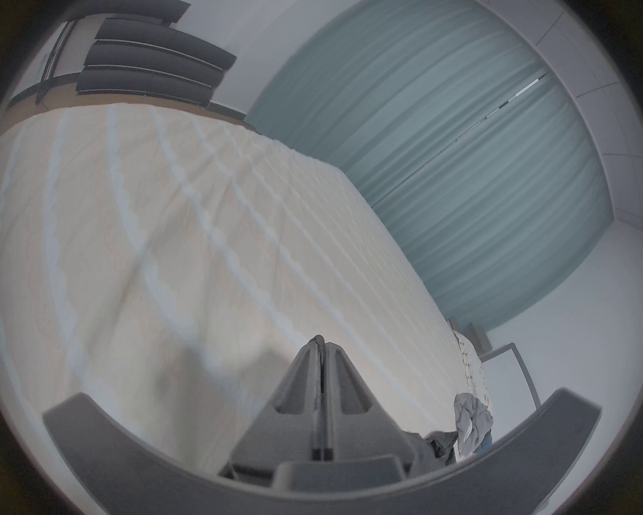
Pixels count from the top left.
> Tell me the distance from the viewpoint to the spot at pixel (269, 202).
0.264 m.
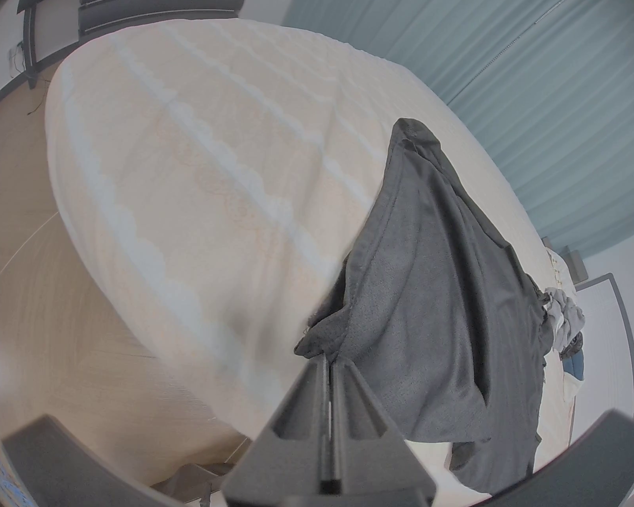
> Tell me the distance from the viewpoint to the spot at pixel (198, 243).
0.099 m.
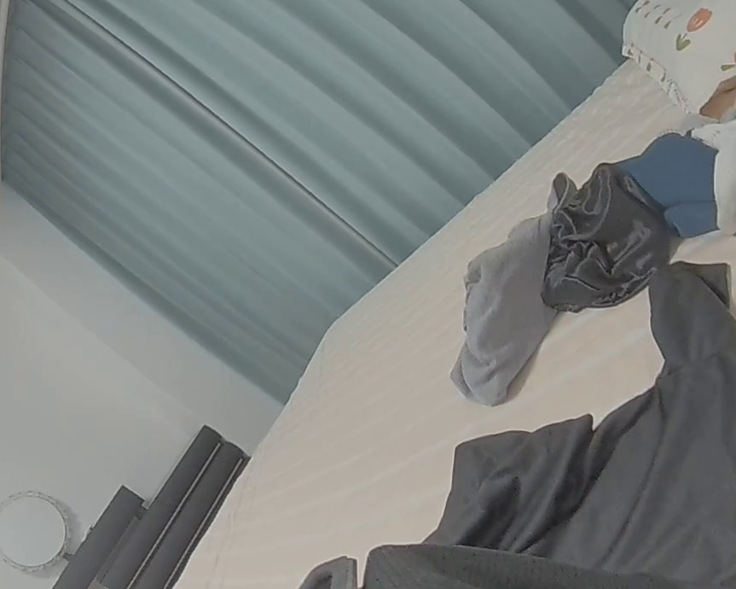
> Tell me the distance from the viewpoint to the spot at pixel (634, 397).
0.354 m.
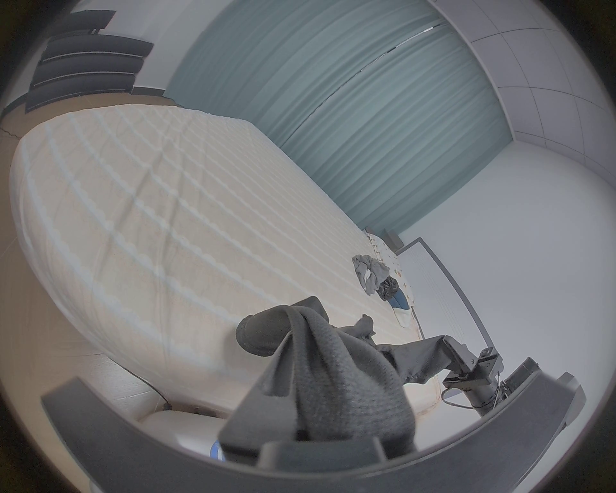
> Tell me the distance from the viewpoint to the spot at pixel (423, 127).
1.231 m.
